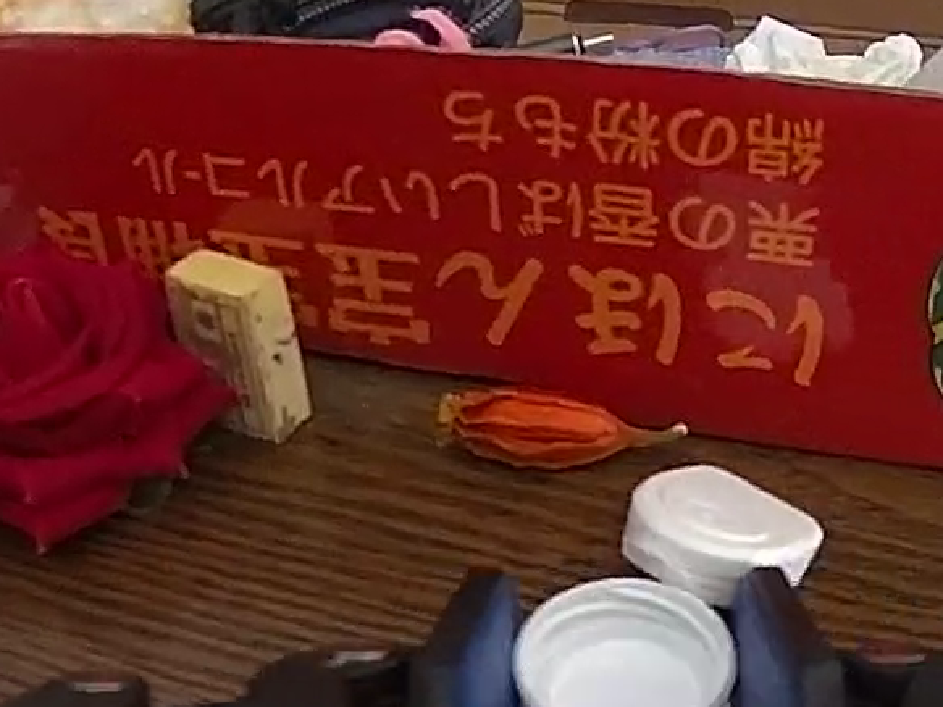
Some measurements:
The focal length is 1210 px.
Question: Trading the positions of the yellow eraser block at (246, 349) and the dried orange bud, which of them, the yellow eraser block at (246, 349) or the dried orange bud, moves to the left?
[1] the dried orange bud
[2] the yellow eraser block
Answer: 1

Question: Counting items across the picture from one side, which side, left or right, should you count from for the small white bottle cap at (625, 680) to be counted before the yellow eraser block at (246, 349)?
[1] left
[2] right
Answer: 2

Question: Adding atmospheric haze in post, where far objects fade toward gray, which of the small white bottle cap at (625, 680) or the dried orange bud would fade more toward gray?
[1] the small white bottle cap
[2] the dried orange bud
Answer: 2

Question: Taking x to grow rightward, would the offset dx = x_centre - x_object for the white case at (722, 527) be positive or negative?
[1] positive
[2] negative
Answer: 2

